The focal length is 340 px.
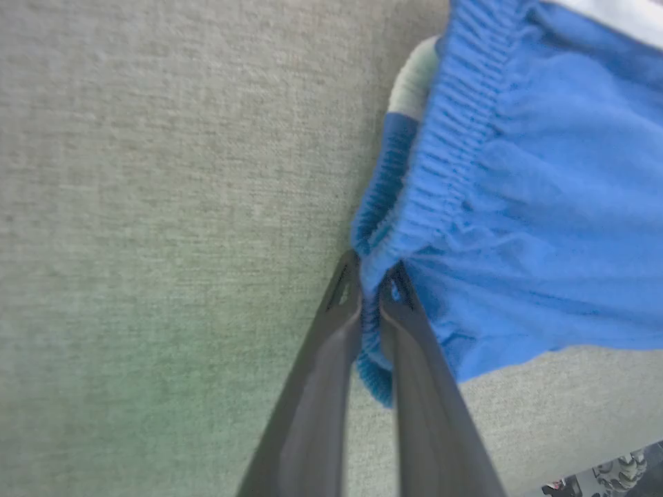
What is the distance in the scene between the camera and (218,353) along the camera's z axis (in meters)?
0.102

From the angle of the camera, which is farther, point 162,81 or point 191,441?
point 191,441

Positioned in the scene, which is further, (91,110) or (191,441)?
(191,441)

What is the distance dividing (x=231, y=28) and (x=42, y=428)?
12.0 centimetres

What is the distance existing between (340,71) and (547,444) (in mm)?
181

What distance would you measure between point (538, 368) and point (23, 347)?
0.578 ft

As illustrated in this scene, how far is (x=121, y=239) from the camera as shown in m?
0.090

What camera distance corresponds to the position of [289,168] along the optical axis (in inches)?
3.77

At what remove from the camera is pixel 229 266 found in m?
0.097

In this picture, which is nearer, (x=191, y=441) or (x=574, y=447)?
(x=191, y=441)

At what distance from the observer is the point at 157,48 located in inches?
3.32

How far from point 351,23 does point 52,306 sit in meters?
0.111

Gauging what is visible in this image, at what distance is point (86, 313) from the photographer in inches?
3.63

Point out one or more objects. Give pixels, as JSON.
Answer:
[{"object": "gathered waistband", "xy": [448, 152]}, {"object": "shorts", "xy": [573, 242]}]

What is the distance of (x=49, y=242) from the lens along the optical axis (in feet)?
0.286

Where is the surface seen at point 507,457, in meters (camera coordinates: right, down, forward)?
(0.078, 0.093, 0.144)

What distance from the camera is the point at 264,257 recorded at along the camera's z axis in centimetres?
9.9

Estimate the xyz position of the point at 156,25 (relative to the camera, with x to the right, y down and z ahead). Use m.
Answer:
(-0.044, -0.056, 0.083)
